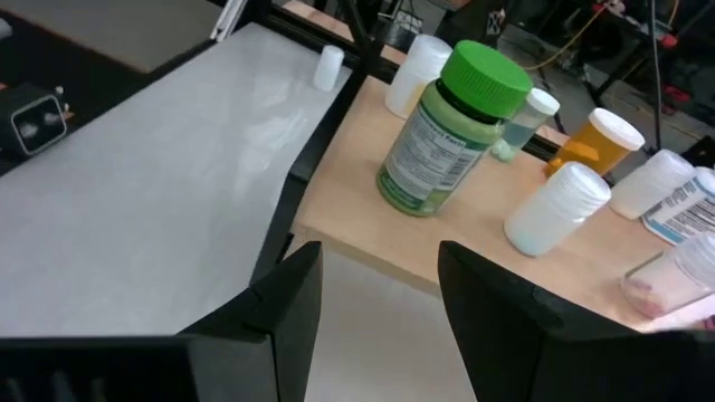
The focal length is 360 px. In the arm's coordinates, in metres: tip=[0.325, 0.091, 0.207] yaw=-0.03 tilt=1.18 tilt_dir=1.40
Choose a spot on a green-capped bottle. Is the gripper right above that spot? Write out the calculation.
Green-capped bottle: at (454, 127)
Where the gripper would land: below the image
Offset right in the image ≈ 0.039 m
Offset up in the image ≈ 0.088 m
Image right, in the arm's axes = (cos(yaw), sin(yaw)) = (cos(-0.03), sin(-0.03)) = (1.000, -0.030)
Image up, in the arm's axes = (-sin(yaw), cos(yaw)) = (0.030, 1.000)
Move = offset right × image right + offset up × image up = 0.039 × (1.000, -0.030) + 0.088 × (0.030, 1.000) = (0.042, 0.087) m
Target = tip + move = (0.325, 0.091) + (0.042, 0.087) = (0.367, 0.178) m
Length of the move = √(0.042² + 0.087²) = 0.097 m
Lined up (within 0.02 m)? 0.097 ≥ 0.02, so no
